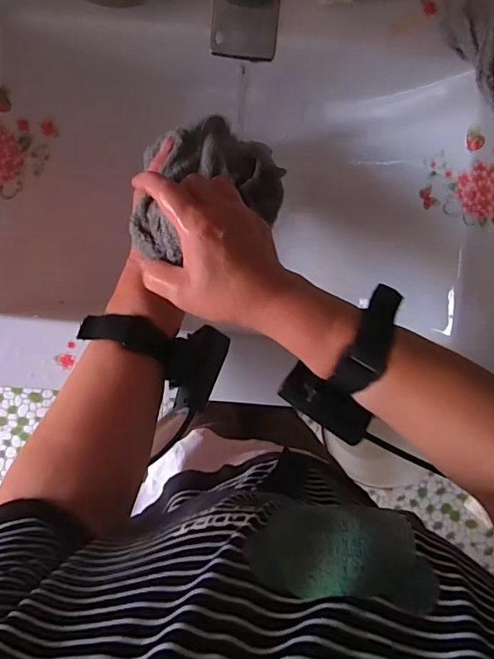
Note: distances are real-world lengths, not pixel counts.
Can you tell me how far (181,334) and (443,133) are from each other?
1.071ft

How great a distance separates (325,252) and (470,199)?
0.548 feet

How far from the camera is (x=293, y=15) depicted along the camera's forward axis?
44.5 cm

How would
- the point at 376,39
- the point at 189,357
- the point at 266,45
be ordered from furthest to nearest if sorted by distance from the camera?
the point at 376,39 > the point at 189,357 > the point at 266,45

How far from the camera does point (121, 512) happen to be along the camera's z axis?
35.0 cm

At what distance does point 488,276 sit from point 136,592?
16.05 inches

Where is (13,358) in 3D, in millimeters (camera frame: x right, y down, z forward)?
(-220, 23, 458)

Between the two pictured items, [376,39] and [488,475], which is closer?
[488,475]

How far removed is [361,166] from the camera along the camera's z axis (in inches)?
19.90

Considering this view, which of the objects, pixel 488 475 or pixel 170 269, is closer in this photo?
pixel 488 475

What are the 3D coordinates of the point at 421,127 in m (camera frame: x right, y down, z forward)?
(0.180, -0.210, 0.460)

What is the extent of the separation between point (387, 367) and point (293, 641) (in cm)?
16.3

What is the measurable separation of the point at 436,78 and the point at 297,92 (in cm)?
14.6

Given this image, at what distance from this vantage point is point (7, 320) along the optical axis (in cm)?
45.9

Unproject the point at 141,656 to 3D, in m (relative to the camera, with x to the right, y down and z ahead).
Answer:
(-0.039, 0.120, 0.195)

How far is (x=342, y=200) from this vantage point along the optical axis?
527 millimetres

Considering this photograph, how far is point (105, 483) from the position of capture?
339 millimetres

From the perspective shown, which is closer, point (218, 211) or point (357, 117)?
point (218, 211)

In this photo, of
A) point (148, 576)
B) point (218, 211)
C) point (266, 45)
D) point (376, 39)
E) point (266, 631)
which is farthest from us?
point (376, 39)

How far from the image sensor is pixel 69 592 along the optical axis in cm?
23.0

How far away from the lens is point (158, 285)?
0.34 metres

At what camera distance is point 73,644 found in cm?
20.3

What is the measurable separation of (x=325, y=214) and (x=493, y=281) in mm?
192
